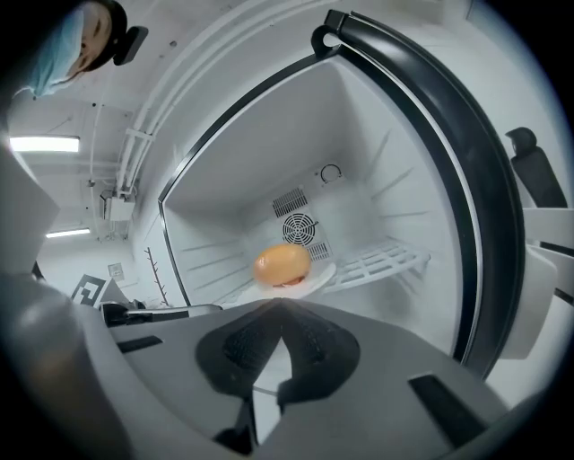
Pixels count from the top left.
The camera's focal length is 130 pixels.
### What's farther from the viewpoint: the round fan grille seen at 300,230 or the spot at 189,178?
The round fan grille seen at 300,230 lies farther out.

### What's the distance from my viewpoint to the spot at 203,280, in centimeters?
It's roughly 24.6 cm from the lens.

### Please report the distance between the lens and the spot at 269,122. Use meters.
Around 0.154 m.

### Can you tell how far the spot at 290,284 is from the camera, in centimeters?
Depth: 17.6 cm.

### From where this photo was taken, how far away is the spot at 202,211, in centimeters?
Looks like 30.0 cm.

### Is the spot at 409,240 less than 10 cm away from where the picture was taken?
no

